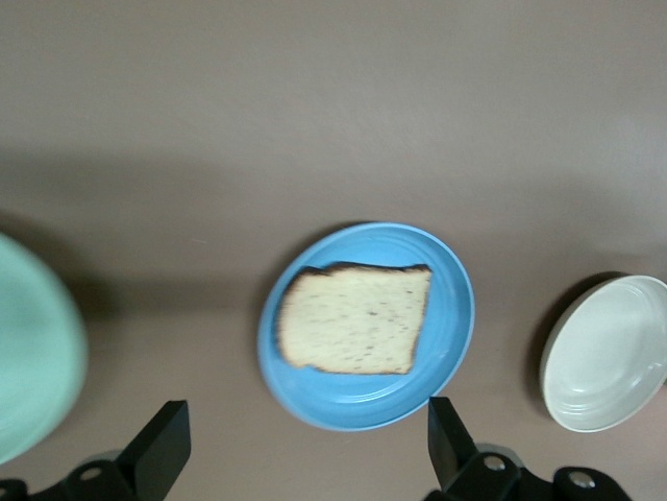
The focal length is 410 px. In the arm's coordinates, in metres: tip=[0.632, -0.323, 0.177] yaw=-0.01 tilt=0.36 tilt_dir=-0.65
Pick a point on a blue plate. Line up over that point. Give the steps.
Blue plate: pixel (344, 402)
Going straight down, the gripper lands at: (259, 268)
Offset right in the picture ≈ 0.066 m
Offset up in the picture ≈ -0.133 m
Picture right, in the arm's axes = (cos(yaw), sin(yaw)) = (cos(-0.01), sin(-0.01)) = (1.000, -0.010)
Picture up, in the arm's axes = (-sin(yaw), cos(yaw)) = (0.010, 1.000)
Move = offset right × picture right + offset up × picture up = 0.066 × (1.000, -0.010) + (-0.133) × (0.010, 1.000) = (0.065, -0.134) m
Target = tip + move = (0.632, -0.323) + (0.065, -0.134) = (0.697, -0.457) m
Length of the move = √(0.065² + (-0.134)²) = 0.149 m
Lined up before moving (within 0.02 m)? 0.149 ≥ 0.02, so no
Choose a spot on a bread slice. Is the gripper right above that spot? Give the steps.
Bread slice: pixel (350, 318)
Going straight down, the gripper lands at: (259, 268)
Offset right in the picture ≈ 0.073 m
Offset up in the picture ≈ -0.048 m
Picture right, in the arm's axes = (cos(yaw), sin(yaw)) = (cos(-0.01), sin(-0.01)) = (1.000, -0.010)
Picture up, in the arm's axes = (-sin(yaw), cos(yaw)) = (0.010, 1.000)
Move = offset right × picture right + offset up × picture up = 0.073 × (1.000, -0.010) + (-0.048) × (0.010, 1.000) = (0.073, -0.049) m
Target = tip + move = (0.632, -0.323) + (0.073, -0.049) = (0.705, -0.372) m
Length of the move = √(0.073² + (-0.049)²) = 0.088 m
Lined up (within 0.02 m)? 0.088 ≥ 0.02, so no
